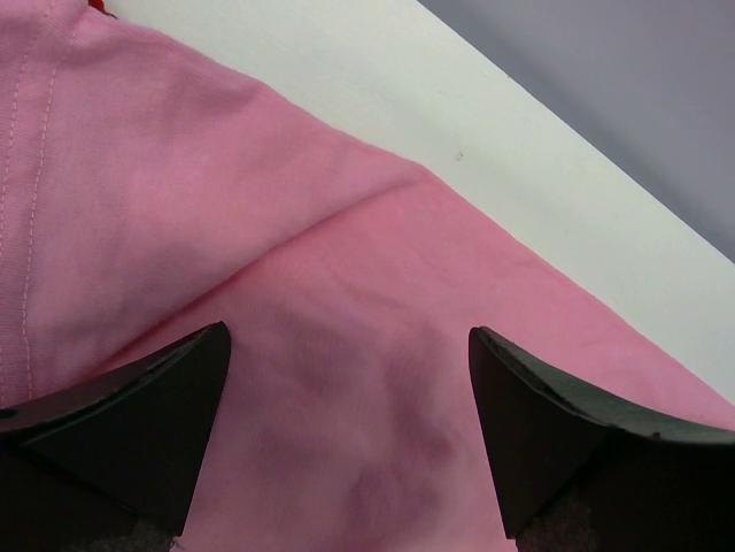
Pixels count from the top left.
The picture puts the surface at x=203, y=174 at a depth of 146 millimetres.
The direct distance between the surface at x=203, y=174 and the surface at x=64, y=323 works out to 60 millimetres.
Between the surface at x=384, y=229 and the surface at x=63, y=422, the distance is 131 millimetres.
The surface at x=204, y=179 is at a depth of 146 millimetres.
From the look of it, the surface at x=64, y=323 is 125 millimetres from the camera.
Relative to the camera, the surface at x=384, y=229 sits at a depth of 181 millimetres.
